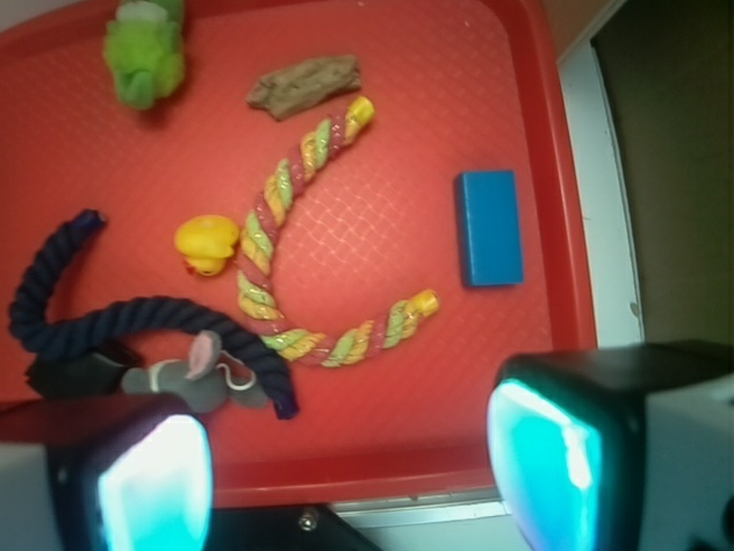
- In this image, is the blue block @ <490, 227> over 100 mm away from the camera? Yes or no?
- yes
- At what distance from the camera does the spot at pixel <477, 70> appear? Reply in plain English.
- The image puts the spot at pixel <477, 70> at a depth of 233 mm.
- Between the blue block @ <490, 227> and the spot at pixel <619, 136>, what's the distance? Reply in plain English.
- The estimated distance from the spot at pixel <619, 136> to the blue block @ <490, 227> is 114 mm.
